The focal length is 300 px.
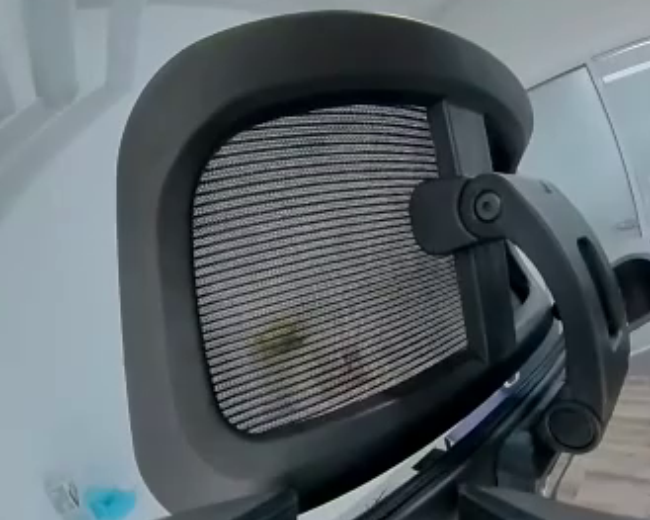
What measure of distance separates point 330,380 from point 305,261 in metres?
0.044

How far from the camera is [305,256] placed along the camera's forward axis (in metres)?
0.109

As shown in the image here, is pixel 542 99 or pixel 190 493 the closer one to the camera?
pixel 190 493

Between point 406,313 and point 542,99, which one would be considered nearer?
point 406,313

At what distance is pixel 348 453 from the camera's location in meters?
0.088

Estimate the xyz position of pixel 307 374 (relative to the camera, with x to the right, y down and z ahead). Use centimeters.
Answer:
(-0.7, 4.0, 10.0)

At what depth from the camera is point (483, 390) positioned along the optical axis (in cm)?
10.4

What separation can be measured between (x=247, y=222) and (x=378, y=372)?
0.236ft

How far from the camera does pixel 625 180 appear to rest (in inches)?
66.68

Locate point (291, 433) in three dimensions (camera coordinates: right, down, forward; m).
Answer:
(-0.013, 0.057, 0.088)

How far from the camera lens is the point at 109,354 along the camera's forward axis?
772 mm

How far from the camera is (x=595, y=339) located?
0.269 feet

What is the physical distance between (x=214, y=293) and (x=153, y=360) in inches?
1.18

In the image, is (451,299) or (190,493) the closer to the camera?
(190,493)

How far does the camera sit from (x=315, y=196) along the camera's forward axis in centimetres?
11.3

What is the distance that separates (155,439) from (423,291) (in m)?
0.114

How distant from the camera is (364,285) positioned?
11.1 cm

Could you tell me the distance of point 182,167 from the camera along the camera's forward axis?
0.320 feet

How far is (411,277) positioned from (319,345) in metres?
0.045

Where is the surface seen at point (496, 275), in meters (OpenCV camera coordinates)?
(0.073, 0.004, 0.116)

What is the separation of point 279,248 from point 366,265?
0.032 m

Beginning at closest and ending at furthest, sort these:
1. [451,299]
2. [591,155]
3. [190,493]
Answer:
[190,493], [451,299], [591,155]

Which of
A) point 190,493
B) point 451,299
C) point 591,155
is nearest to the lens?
point 190,493
